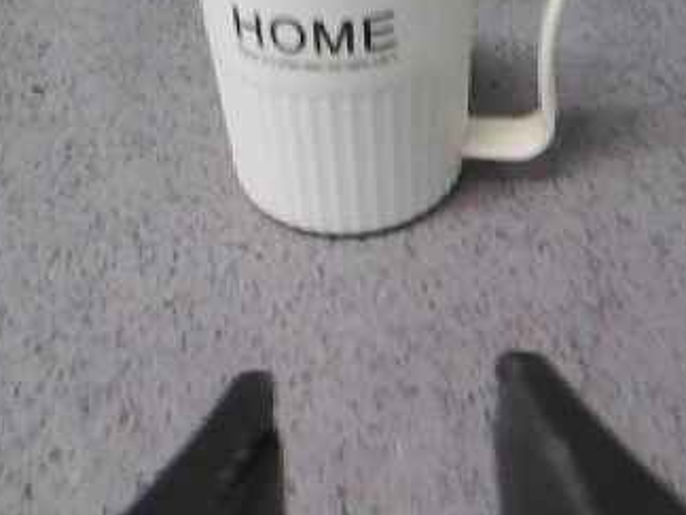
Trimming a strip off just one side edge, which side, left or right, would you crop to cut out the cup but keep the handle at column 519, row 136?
left
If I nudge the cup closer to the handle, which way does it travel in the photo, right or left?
right
